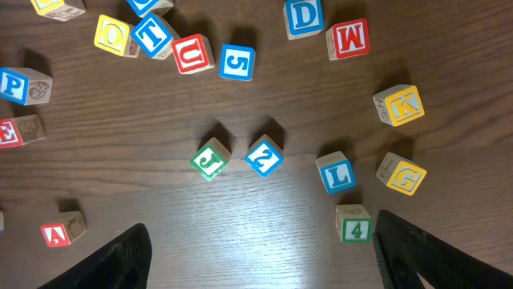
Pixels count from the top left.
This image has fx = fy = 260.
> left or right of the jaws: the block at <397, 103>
right
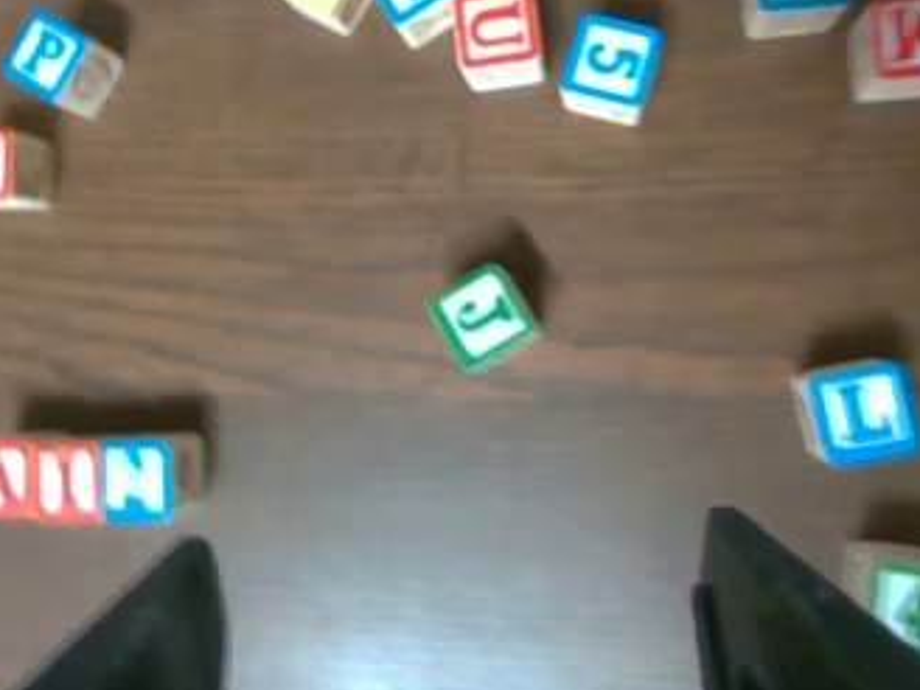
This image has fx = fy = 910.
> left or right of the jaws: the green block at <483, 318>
right
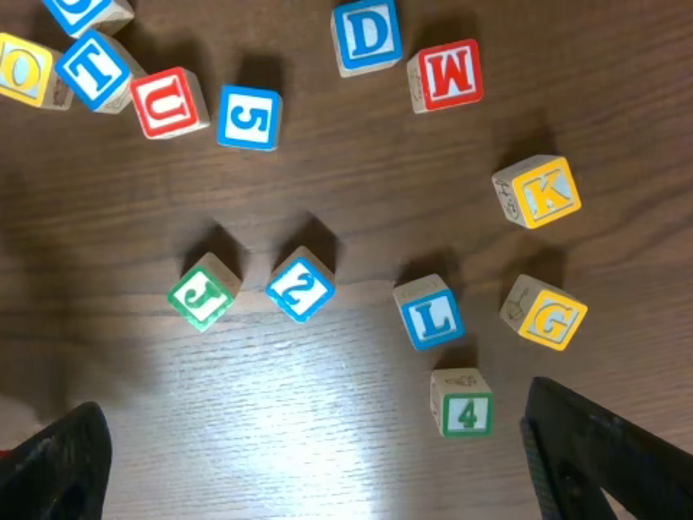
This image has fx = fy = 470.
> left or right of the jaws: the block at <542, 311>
right
